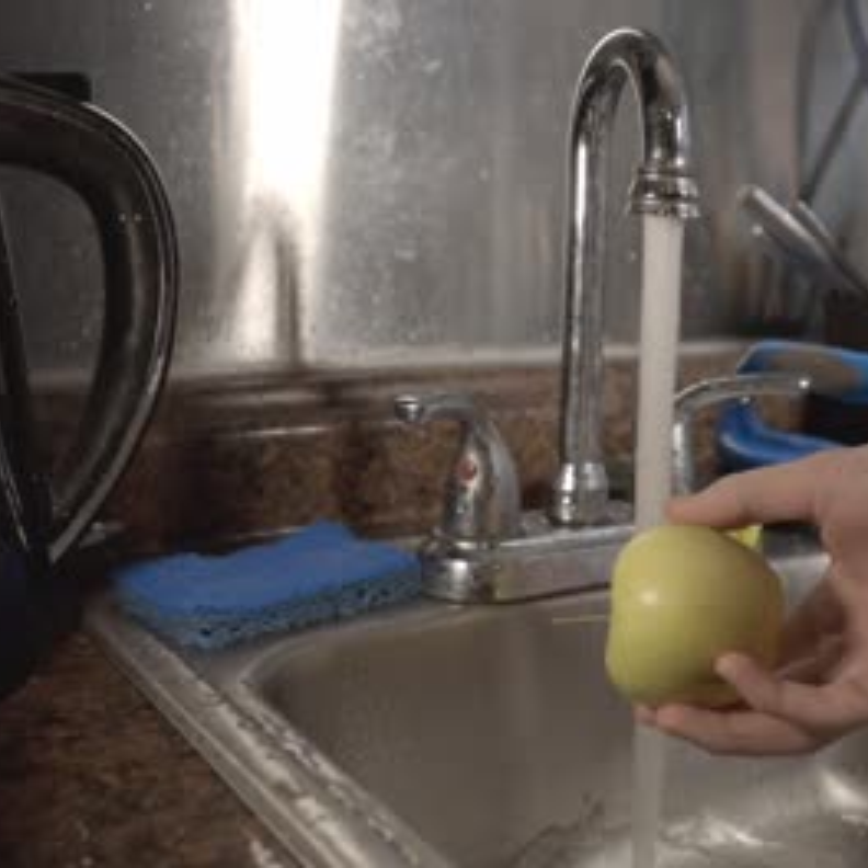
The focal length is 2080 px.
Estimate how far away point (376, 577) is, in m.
0.851
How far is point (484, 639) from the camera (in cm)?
86.4
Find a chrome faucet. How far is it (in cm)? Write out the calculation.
Position in the image: (590, 241)
Endpoints: (563, 524), (642, 37)
Apparent span = sqrt((642 - 563)^2 + (524 - 37)^2) = 493 px
True span ≈ 20.7 cm
Distance from the camera = focal length * true span / apparent span = 2080 * 20.7 / 493 = 87.3 cm
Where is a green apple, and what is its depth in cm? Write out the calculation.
Position in the image: (688, 613)
Endpoints: (623, 692), (744, 547)
Apparent span = sqrt((744 - 623)^2 + (692 - 547)^2) = 189 px
True span ≈ 6.6 cm
Distance from the camera = focal length * true span / apparent span = 2080 * 6.6 / 189 = 72.6 cm
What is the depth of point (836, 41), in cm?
113.2
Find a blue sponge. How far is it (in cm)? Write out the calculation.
Position in the image: (267, 586)
Endpoints: (126, 606), (415, 567)
Apparent span = sqrt((415 - 126)^2 + (606 - 567)^2) = 292 px
True span ≈ 11.6 cm
Distance from the camera = focal length * true span / apparent span = 2080 * 11.6 / 292 = 82.6 cm
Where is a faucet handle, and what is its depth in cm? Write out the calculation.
Position in the image: (471, 471)
Endpoints: (442, 396), (498, 540)
Apparent span = sqrt((498 - 442)^2 + (540 - 396)^2) = 155 px
True span ≈ 6.5 cm
Distance from the camera = focal length * true span / apparent span = 2080 * 6.5 / 155 = 87.2 cm
